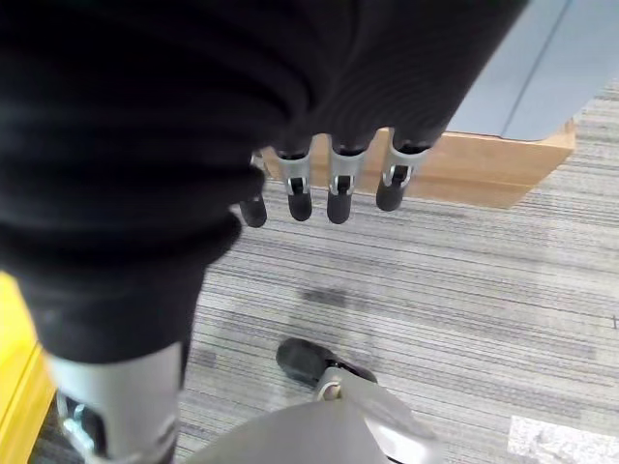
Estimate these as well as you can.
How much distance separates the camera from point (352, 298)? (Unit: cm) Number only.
55.2
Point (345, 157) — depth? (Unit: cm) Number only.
12.7
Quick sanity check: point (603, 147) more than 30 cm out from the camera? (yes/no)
Yes.
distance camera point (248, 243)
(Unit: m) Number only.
0.615
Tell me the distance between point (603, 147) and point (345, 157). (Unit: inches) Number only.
28.3
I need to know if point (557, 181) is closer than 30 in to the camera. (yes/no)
Yes.
